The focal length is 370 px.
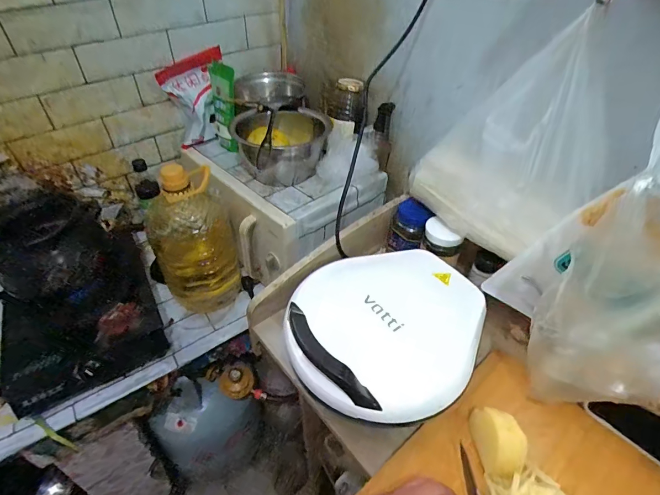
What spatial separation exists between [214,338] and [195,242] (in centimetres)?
22.0

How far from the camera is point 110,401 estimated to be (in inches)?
27.56

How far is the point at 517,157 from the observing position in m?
0.531

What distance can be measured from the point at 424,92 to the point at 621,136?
1.076ft

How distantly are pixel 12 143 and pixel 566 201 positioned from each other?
3.229ft

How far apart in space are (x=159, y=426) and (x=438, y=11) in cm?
106.7

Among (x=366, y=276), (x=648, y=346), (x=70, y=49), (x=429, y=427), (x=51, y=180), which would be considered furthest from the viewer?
(x=51, y=180)

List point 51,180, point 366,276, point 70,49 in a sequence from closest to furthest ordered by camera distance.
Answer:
1. point 366,276
2. point 70,49
3. point 51,180

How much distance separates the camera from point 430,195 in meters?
0.642

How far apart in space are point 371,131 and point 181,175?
389 mm

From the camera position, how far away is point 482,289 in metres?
0.597

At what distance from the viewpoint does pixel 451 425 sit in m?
0.518

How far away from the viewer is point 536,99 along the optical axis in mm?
493

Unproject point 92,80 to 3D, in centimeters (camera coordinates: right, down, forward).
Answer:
(-51.6, -36.2, 77.1)

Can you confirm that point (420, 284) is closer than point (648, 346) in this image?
No

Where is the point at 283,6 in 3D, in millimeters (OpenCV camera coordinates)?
(-119, -597, 916)

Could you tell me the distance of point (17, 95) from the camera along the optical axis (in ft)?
2.314

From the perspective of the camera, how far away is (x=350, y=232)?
0.665 m

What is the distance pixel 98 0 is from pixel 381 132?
2.037ft

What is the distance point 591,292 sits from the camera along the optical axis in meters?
0.433

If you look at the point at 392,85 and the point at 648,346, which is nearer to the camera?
the point at 648,346

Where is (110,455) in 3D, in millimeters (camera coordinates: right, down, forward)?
(-505, 477, 819)

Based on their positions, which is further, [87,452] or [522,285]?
[87,452]
